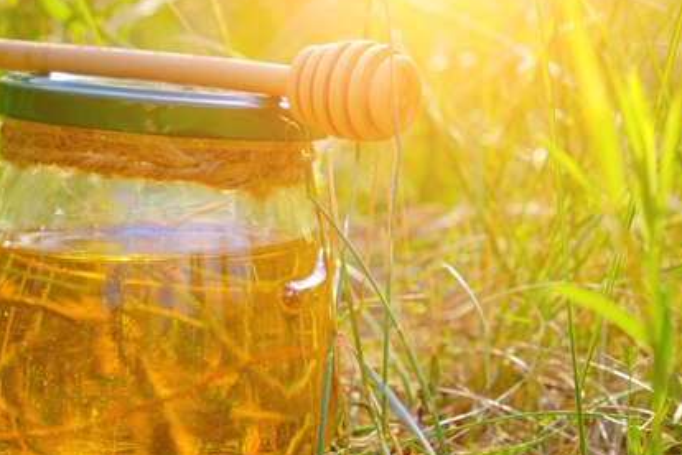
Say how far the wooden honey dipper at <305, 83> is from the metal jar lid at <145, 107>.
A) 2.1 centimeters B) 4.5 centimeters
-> B
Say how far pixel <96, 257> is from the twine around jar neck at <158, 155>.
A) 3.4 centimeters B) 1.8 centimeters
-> A
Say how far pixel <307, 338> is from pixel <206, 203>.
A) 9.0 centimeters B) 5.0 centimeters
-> B
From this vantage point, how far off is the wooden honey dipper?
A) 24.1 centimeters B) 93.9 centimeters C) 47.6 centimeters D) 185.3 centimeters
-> C
